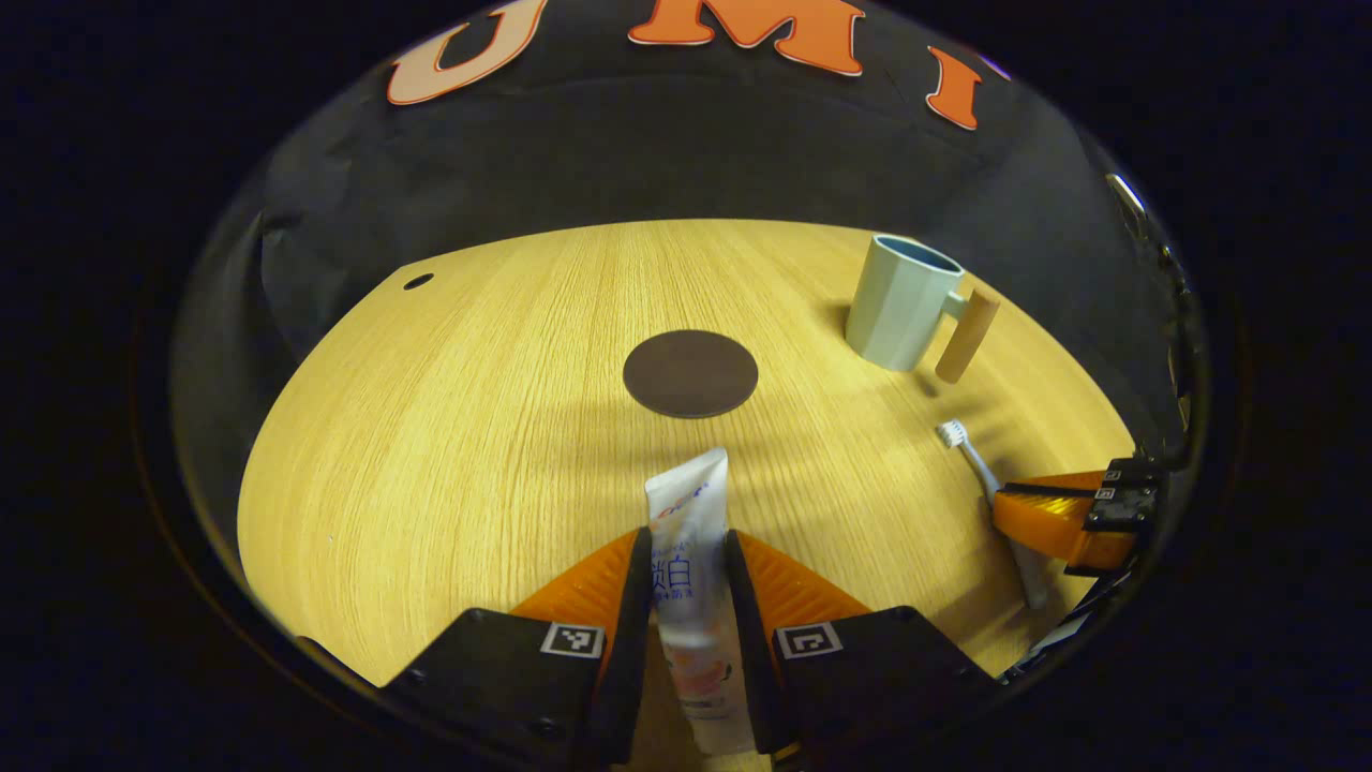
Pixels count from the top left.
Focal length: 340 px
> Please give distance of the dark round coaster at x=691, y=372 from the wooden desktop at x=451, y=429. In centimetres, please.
17.8
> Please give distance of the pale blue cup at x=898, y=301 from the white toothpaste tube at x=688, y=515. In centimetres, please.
20.5
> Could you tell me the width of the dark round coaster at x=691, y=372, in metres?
0.095
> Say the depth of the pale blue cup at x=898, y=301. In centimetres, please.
19.6
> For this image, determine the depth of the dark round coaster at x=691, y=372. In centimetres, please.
23.7
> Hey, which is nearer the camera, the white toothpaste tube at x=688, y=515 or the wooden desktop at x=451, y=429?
white toothpaste tube
